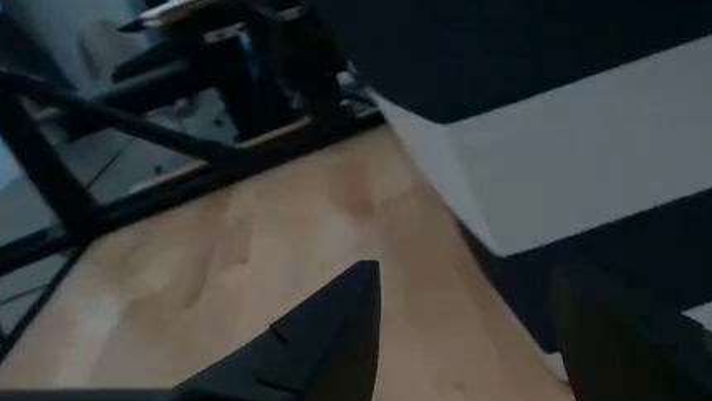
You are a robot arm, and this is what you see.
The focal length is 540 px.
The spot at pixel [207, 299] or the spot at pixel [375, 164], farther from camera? The spot at pixel [375, 164].
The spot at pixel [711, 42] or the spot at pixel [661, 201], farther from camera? The spot at pixel [661, 201].
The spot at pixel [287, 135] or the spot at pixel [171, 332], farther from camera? The spot at pixel [287, 135].
